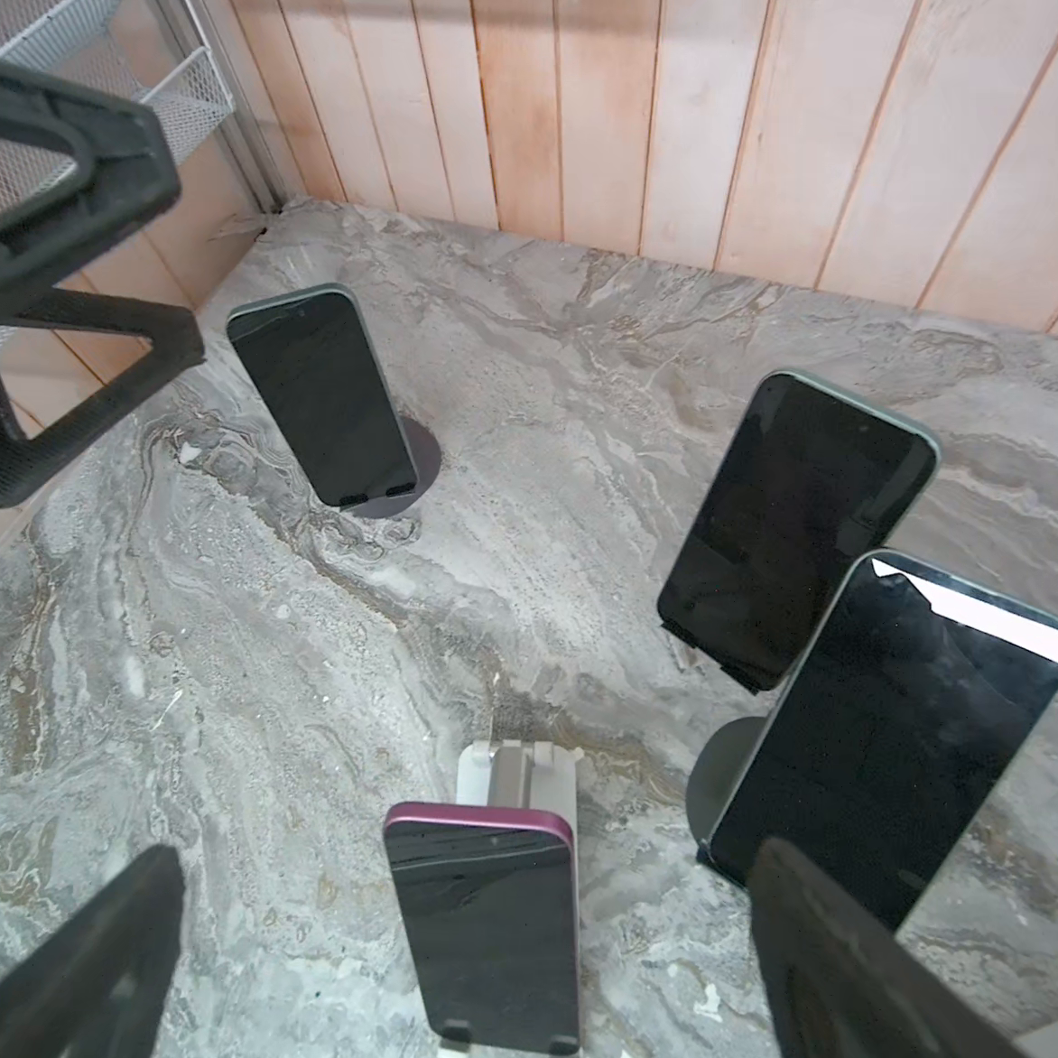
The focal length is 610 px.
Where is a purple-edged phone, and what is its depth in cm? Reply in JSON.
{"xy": [485, 877], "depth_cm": 22.9}
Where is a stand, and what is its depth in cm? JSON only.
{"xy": [376, 513], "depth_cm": 44.8}
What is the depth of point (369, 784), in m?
0.361
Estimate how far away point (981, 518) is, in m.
0.358
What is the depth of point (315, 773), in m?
0.371
